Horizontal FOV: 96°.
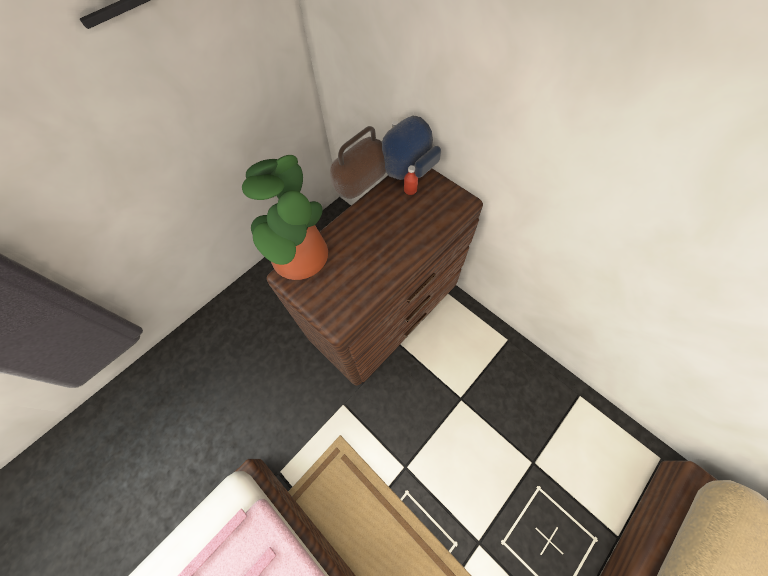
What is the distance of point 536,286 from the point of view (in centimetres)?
200.2

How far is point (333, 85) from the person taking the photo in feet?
6.75

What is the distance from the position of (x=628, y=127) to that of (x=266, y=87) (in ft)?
5.78

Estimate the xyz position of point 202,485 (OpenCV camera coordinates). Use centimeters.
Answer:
(-110.7, 120.4, 212.6)

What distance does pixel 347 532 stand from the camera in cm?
197.9

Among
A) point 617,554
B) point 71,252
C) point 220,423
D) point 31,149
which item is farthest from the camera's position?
point 220,423

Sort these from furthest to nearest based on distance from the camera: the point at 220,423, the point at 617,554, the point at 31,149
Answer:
the point at 220,423 > the point at 617,554 > the point at 31,149

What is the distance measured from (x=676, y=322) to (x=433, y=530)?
5.387 ft

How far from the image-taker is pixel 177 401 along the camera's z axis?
2.35 m

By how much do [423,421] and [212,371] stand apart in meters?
1.49

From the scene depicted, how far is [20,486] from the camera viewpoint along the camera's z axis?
215.0cm

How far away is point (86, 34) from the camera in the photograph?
4.211ft

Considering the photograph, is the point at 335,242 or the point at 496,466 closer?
the point at 335,242

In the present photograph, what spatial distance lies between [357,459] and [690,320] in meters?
1.84

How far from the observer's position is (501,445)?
2.17 meters

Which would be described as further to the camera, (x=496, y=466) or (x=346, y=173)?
(x=496, y=466)

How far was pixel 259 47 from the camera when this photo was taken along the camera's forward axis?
5.831 feet

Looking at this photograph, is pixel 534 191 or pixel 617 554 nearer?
pixel 534 191

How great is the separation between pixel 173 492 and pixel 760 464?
3.17 meters

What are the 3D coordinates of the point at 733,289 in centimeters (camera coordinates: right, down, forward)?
(123.4, 0.5, 123.1)

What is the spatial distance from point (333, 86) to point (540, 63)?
1.29 m

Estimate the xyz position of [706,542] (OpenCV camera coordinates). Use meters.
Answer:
(1.437, 1.134, 1.554)

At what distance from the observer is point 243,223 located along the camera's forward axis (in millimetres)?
2443
